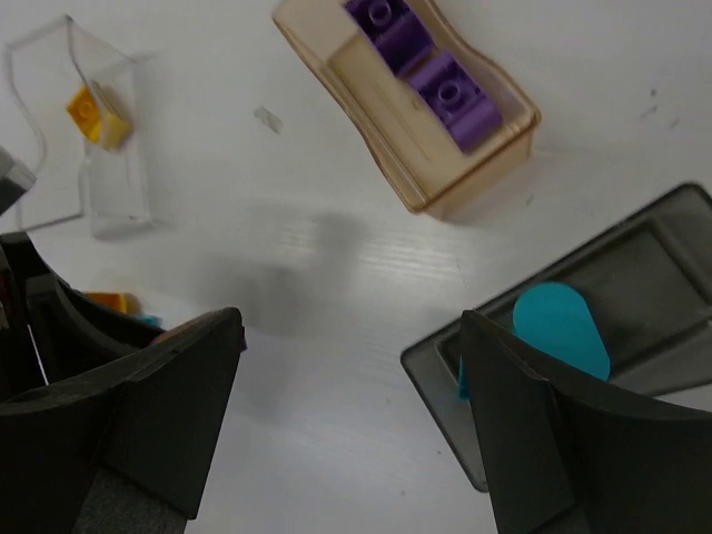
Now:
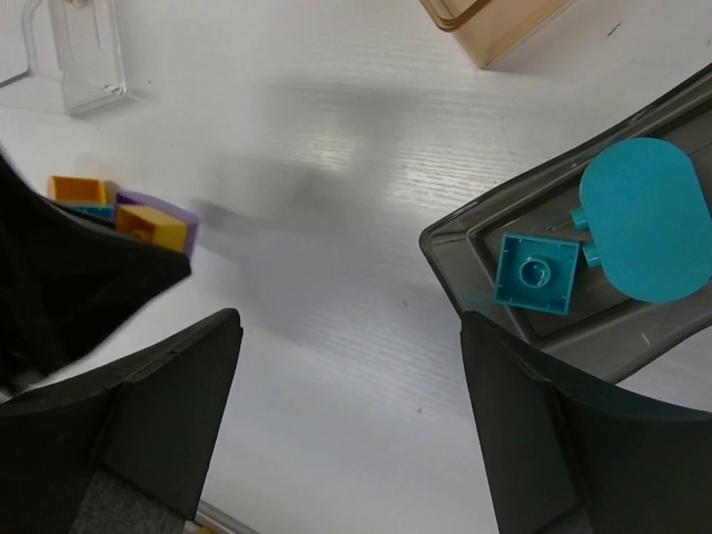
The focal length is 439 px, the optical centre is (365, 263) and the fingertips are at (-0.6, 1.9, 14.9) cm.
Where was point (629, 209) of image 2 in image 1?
[546, 331]
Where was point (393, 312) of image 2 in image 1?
[376, 407]
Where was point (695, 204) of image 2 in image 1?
[589, 325]
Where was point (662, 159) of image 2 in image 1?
[565, 296]
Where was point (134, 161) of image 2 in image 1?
[150, 276]
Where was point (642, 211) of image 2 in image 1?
[555, 332]
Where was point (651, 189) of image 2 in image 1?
[559, 317]
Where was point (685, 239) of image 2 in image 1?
[586, 352]
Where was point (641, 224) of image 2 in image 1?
[556, 341]
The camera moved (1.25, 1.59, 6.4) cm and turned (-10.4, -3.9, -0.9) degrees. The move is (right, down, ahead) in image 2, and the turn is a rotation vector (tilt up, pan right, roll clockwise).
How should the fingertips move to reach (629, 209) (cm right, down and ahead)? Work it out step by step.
In image 1: (546, 331)
Lens distortion: small
Corrected for the turn = (546, 331) rotated by (10.4, 3.9, 0.9) degrees = (579, 255)
Parallax in x = 579 - 629 = -50 px
Pixels from centre = 579 - 365 = 214 px
Depth = (focal length * move right - pixels from centre * move ahead) / parallax = (439 * 1.25 - 214 * 6.4) / (-50) = (548.75 - 1369.6) / (-50) = -820.85 / (-50) = 16.4 cm
Right of the camera: about 10.0 cm
Down from the camera: about -2.1 cm
Offset = (right, down, depth) - fingertips = (10.0, -2.1, 16.4) - (-0.6, 1.9, 14.9) = (10.6, -4.0, 1.5) cm
If I closed now, would that point be between the fingertips? no
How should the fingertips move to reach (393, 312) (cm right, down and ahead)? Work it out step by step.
In image 1: (376, 407)
Lens distortion: small
Corrected for the turn = (376, 407) rotated by (10.4, 3.9, 0.9) degrees = (403, 324)
Parallax in y = 324 - 312 = 12 px
Pixels from centre = 324 - 263 = 61 px
Depth = (focal length * move down - pixels from centre * move ahead) / parallax = (439 * 1.59 - 61 * 6.4) / 12 = (698.01 - 390.4) / 12 = 307.61 / 12 = 25.6 cm
Right of the camera = (x - centre x) * depth / focal length = (393 - 365) * 25.6 / 439 = 1.6 cm
Down from the camera = (y - centre y) * depth / focal length = (312 - 263) * 25.6 / 439 = 2.9 cm
Offset = (right, down, depth) - fingertips = (1.6, 2.9, 25.6) - (-0.6, 1.9, 14.9) = (2.2, 1.0, 10.7) cm
If I closed now, would that point be between the fingertips? no
